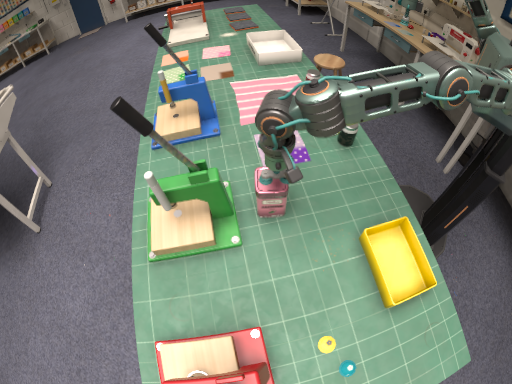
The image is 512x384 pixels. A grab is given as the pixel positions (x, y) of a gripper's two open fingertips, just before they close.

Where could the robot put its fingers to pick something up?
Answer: [[344, 354], [350, 381]]

